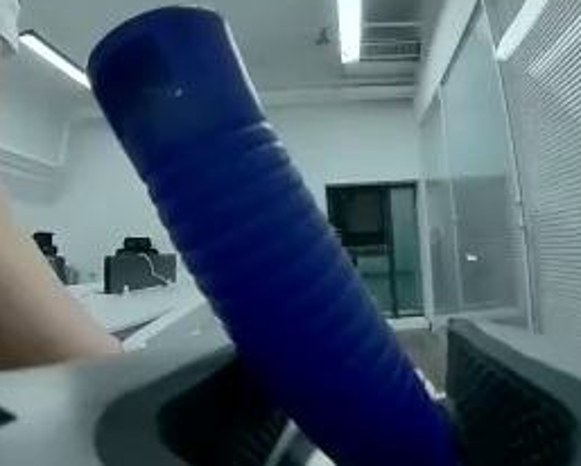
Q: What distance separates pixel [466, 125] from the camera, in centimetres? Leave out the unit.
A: 204.9
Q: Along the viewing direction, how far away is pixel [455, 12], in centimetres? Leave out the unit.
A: 187.6
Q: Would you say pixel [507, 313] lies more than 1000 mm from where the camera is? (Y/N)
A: Y
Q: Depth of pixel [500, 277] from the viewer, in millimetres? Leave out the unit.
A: 1722
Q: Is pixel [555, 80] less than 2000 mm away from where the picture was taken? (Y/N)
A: Y
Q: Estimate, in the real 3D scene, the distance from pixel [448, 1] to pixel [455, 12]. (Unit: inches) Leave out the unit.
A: 8.4
